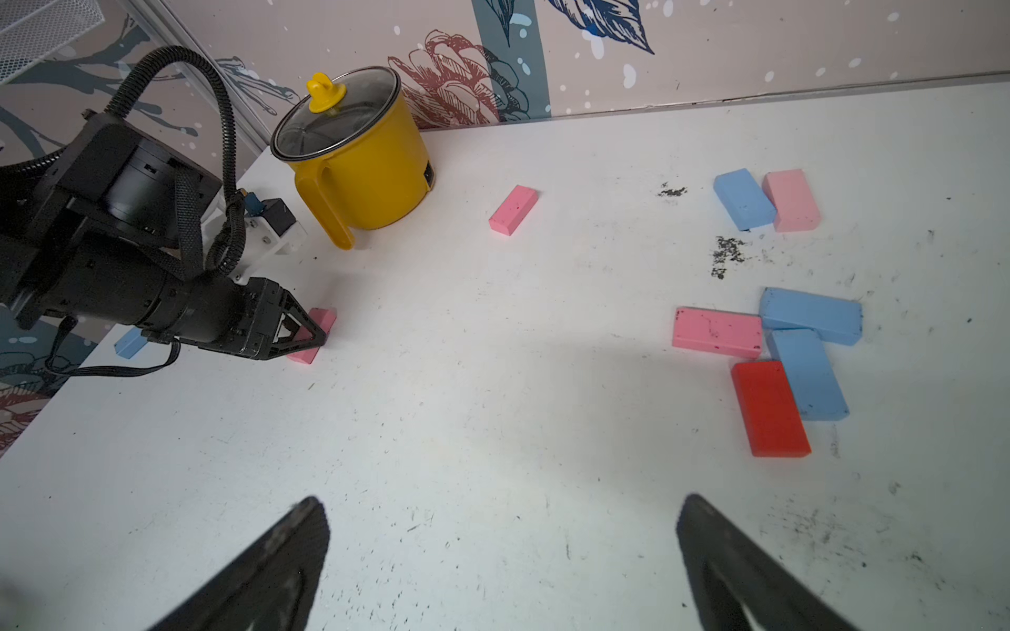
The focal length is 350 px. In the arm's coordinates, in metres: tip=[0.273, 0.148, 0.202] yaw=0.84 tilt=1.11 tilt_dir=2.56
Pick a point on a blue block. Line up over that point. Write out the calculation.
Blue block: at (794, 345)
Spot straight below the gripper: (580, 557)
Offset right in the image ~ 0.172 m
Offset up in the image ~ 0.121 m
Image right, in the arm's axes = (cos(yaw), sin(yaw)) = (cos(0.84), sin(0.84)) = (0.667, 0.745)
Image up, in the arm's axes = (-sin(yaw), cos(yaw)) = (-0.745, 0.667)
Move = offset right * image right + offset up * image up = 0.172 * (0.667, 0.745) + 0.121 * (-0.745, 0.667) = (0.025, 0.209) m
Target = tip + move = (0.273, 0.148) + (0.025, 0.209) = (0.298, 0.357) m
Distance to move = sqrt(0.025**2 + 0.209**2) = 0.210 m
Lined up before the move (within 0.02 m)? 0.210 >= 0.02, so no
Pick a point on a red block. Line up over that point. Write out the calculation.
Red block: at (776, 435)
Spot straight below the gripper: (580, 557)
Offset right in the image ~ 0.139 m
Offset up in the image ~ 0.063 m
Image right, in the arm's axes = (cos(yaw), sin(yaw)) = (cos(0.84), sin(0.84)) = (0.667, 0.745)
Image up, in the arm's axes = (-sin(yaw), cos(yaw)) = (-0.745, 0.667)
Move = offset right * image right + offset up * image up = 0.139 * (0.667, 0.745) + 0.063 * (-0.745, 0.667) = (0.046, 0.146) m
Target = tip + move = (0.273, 0.148) + (0.046, 0.146) = (0.319, 0.294) m
Distance to move = sqrt(0.046**2 + 0.146**2) = 0.153 m
Lined up before the move (within 0.02 m)? 0.153 >= 0.02, so no
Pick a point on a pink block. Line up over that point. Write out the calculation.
Pink block: at (713, 332)
Spot straight below the gripper: (580, 557)
Offset right in the image ~ 0.122 m
Offset up in the image ~ 0.139 m
Image right, in the arm's axes = (cos(yaw), sin(yaw)) = (cos(0.84), sin(0.84)) = (0.667, 0.745)
Image up, in the arm's axes = (-sin(yaw), cos(yaw)) = (-0.745, 0.667)
Move = offset right * image right + offset up * image up = 0.122 * (0.667, 0.745) + 0.139 * (-0.745, 0.667) = (-0.022, 0.184) m
Target = tip + move = (0.273, 0.148) + (-0.022, 0.184) = (0.251, 0.332) m
Distance to move = sqrt((-0.022)**2 + 0.184**2) = 0.185 m
Lined up before the move (within 0.02 m)? 0.185 >= 0.02, so no
